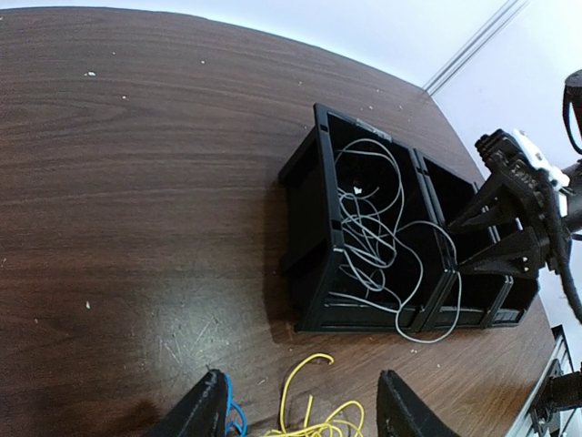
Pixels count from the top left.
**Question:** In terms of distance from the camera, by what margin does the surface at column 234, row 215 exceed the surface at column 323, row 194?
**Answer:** approx. 5 cm

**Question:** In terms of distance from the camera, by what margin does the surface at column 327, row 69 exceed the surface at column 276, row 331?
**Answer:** approx. 26 cm

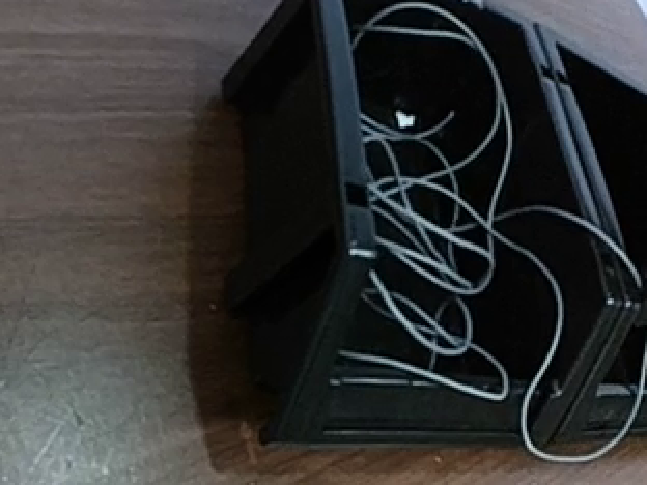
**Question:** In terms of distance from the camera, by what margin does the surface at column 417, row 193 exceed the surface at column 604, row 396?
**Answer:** approx. 5 cm

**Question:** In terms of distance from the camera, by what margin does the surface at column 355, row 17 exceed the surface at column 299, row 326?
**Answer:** approx. 7 cm

